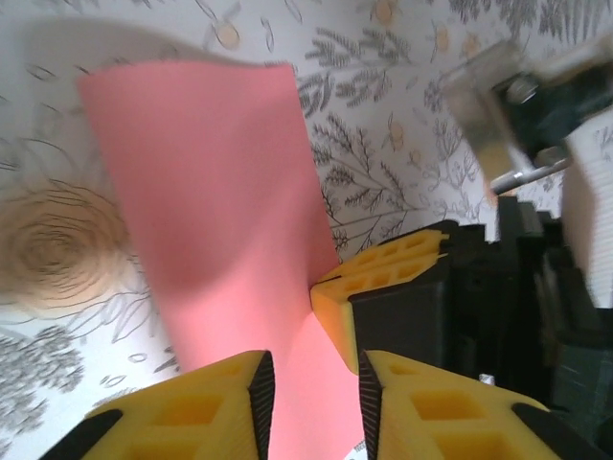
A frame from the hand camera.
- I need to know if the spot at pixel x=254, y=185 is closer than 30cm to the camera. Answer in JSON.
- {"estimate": true}
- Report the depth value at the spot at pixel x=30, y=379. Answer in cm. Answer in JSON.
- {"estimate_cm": 11.7}
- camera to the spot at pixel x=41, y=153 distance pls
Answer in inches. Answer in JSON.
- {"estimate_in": 4.5}
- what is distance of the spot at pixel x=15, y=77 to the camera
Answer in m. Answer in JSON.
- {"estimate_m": 0.109}
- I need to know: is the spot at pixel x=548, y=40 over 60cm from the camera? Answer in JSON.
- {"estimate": false}
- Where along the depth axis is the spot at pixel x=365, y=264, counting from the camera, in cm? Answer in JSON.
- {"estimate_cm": 16.5}
